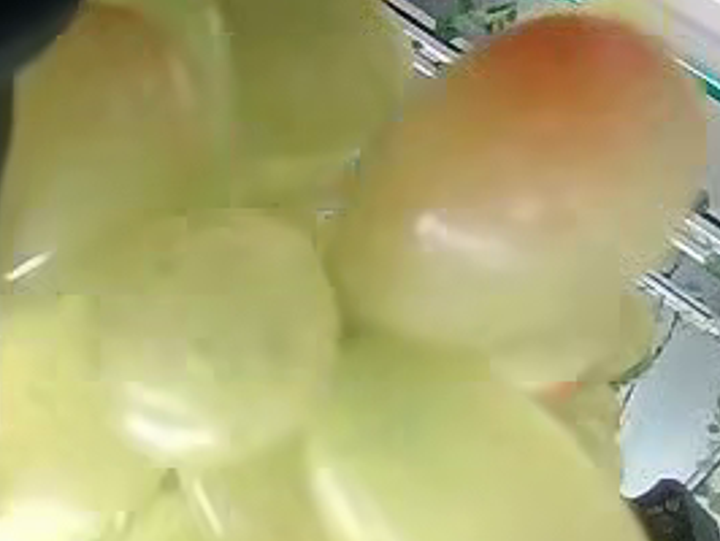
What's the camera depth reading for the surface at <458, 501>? 3.5 inches
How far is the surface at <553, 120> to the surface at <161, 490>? 2.4 inches
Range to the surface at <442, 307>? 3.6 inches
